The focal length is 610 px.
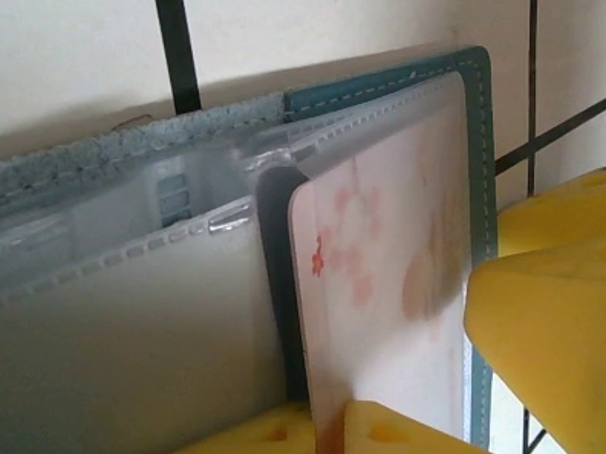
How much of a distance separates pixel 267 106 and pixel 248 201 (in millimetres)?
14

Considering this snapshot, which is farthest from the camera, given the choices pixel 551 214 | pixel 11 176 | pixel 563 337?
pixel 551 214

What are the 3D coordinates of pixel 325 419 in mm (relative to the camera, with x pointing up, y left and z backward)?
(-28, -3, -88)

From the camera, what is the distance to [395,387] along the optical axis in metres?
0.109

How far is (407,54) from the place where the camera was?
108 mm

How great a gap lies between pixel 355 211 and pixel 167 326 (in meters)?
0.033

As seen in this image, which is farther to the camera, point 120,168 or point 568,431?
point 568,431

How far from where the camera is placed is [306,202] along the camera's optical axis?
0.267 feet

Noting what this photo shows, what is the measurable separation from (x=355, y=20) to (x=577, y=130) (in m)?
0.105

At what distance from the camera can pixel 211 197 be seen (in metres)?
0.076

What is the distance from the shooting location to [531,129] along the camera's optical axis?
150 mm

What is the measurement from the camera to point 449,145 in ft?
0.380

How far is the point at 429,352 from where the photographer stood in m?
0.120

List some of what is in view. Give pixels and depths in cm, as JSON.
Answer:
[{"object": "pale credit card", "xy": [383, 254], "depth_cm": 10.1}]

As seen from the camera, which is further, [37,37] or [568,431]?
[568,431]

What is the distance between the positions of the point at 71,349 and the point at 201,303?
0.055ft

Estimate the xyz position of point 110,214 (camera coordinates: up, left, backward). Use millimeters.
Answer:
(1, 21, -68)

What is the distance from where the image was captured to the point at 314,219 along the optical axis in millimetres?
83
